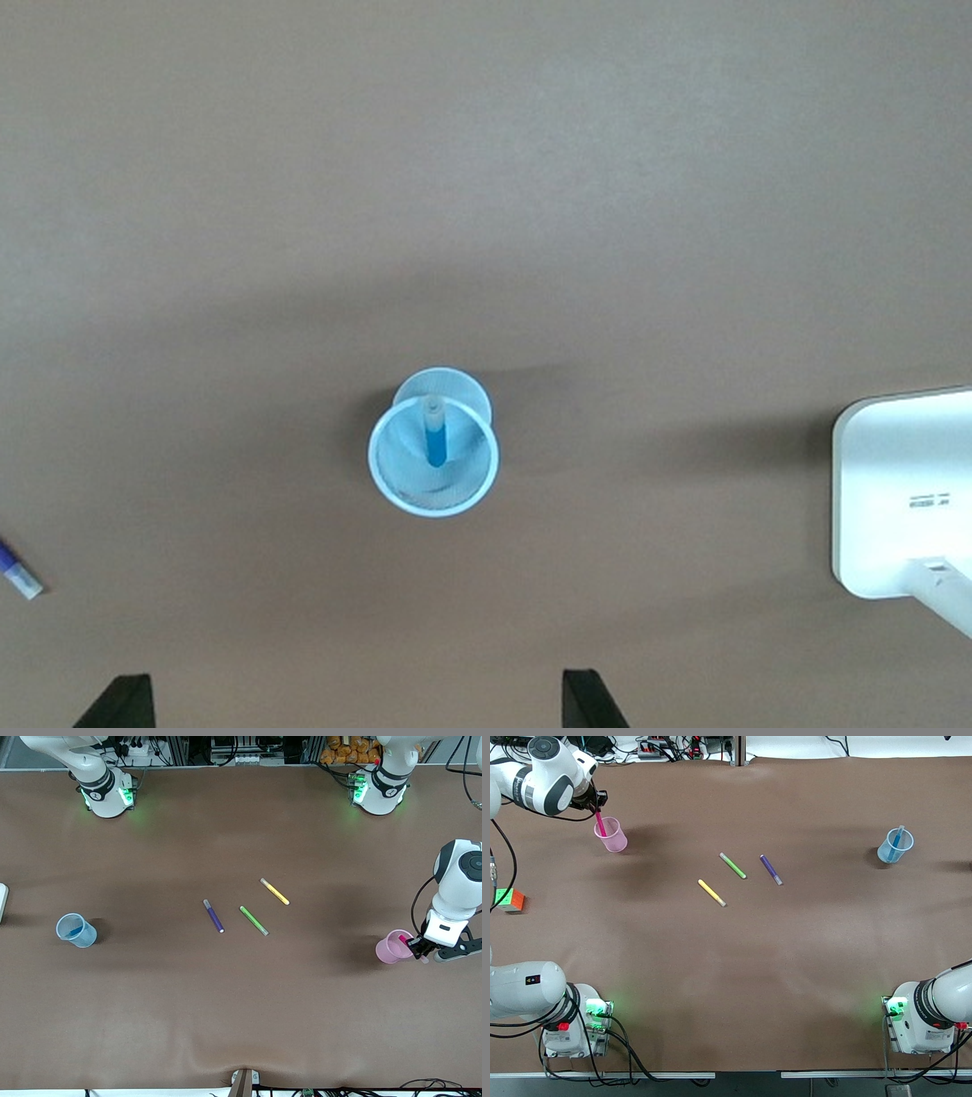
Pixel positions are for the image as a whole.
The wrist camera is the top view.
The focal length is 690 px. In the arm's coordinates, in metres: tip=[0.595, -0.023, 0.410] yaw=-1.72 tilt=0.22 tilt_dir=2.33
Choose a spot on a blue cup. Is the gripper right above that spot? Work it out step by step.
Blue cup: pixel (434, 459)
Going straight down, the gripper lands at: (454, 360)
Offset right in the image ~ -0.013 m
Offset up in the image ~ -0.079 m
Image right, in the arm's axes = (cos(yaw), sin(yaw)) = (cos(-1.72), sin(-1.72)) = (-0.149, -0.989)
Image up, in the arm's axes = (-sin(yaw), cos(yaw)) = (0.989, -0.149)
Move = offset right * image right + offset up * image up = -0.013 * (-0.149, -0.989) + (-0.079) * (0.989, -0.149) = (-0.076, 0.025) m
Target = tip + move = (0.595, -0.023) + (-0.076, 0.025) = (0.519, 0.002) m
Length of the move = sqrt((-0.076)**2 + 0.025**2) = 0.080 m
Lined up (within 0.02 m)? 0.080 >= 0.02, so no
